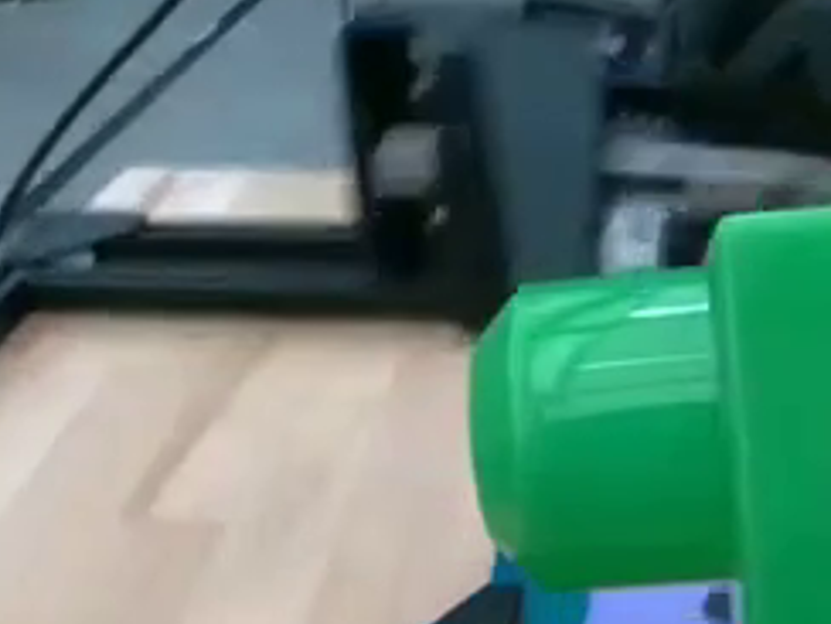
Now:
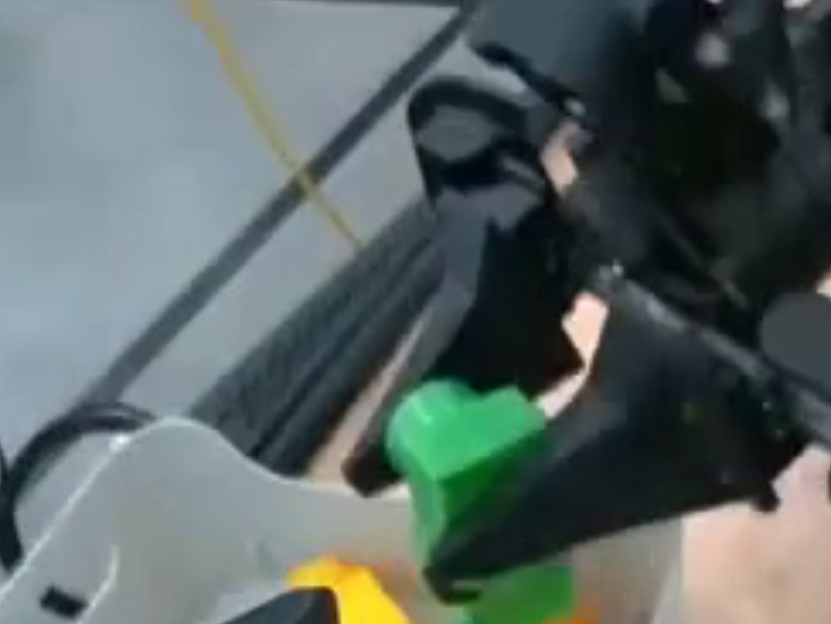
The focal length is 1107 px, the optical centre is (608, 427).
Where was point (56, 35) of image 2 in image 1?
out of view
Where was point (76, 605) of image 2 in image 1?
out of view
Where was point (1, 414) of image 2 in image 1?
out of view
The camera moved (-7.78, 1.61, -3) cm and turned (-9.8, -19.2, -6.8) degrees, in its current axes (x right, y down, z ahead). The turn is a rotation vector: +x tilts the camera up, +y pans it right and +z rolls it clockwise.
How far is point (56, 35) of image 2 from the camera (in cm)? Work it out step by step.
Same point in image 1: out of view, so can't triangulate
Depth ≈ 306.0 cm
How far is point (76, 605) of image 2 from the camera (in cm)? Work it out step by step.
Same point in image 1: out of view, so can't triangulate
Depth ≈ 34.8 cm
